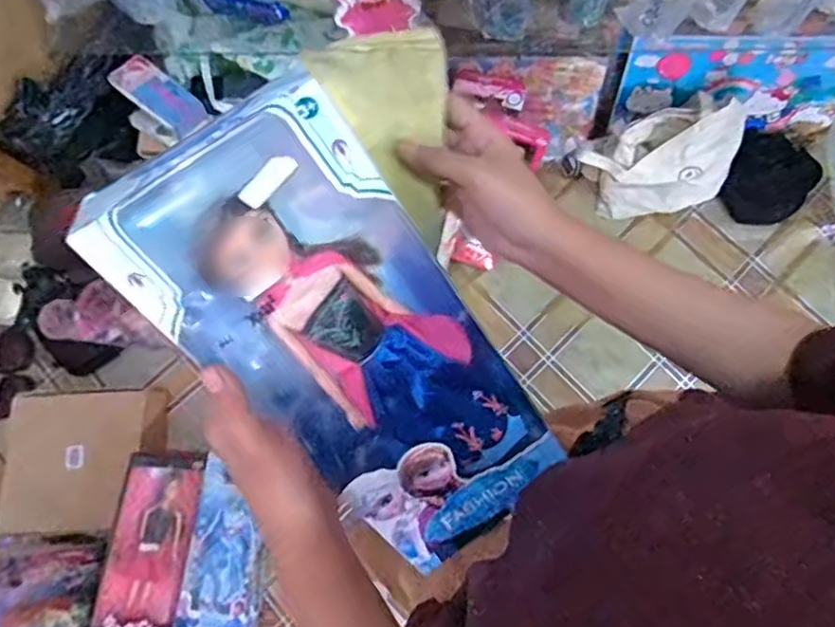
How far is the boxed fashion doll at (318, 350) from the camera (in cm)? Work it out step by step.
Opposite edges: (180, 141), (453, 552)
True span ≈ 29.8 cm
Apparent span = sqrt((453 - 180)^2 + (552 - 141)^2) = 493 px
Focal length ≈ 650 px
Distance from the camera = focal length * true span / apparent span = 650 * 29.8 / 493 = 39.3 cm
